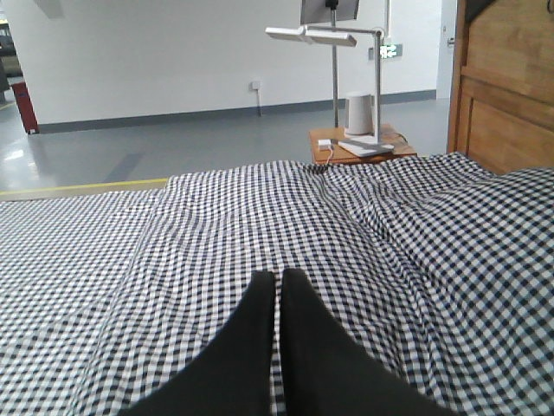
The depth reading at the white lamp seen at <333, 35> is 1368 millimetres.
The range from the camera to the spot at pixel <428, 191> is 1236 millimetres.
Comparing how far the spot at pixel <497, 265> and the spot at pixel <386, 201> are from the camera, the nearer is the spot at pixel <497, 265>.
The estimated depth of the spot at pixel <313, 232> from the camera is 961 millimetres.
